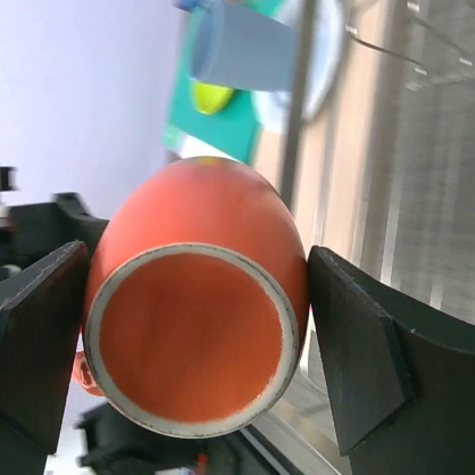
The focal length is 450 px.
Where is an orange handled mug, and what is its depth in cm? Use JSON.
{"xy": [196, 318], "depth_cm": 11.2}
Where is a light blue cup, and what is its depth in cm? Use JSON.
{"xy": [243, 49], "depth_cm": 38.8}
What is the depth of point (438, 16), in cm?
31.6
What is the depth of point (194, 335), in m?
0.113
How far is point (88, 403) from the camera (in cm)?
81.5
